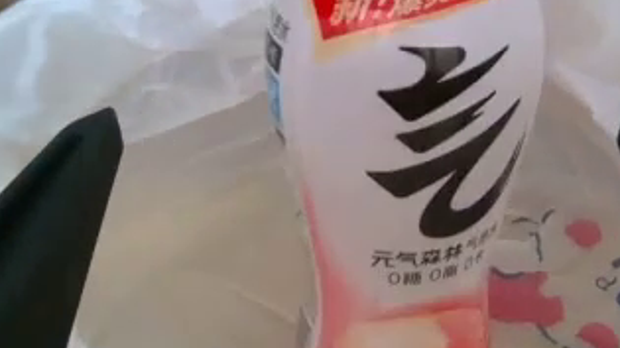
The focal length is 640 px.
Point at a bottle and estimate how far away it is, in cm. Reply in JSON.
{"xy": [402, 34], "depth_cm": 12.2}
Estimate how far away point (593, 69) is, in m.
0.204
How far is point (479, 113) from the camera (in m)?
0.131
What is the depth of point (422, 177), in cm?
13.8
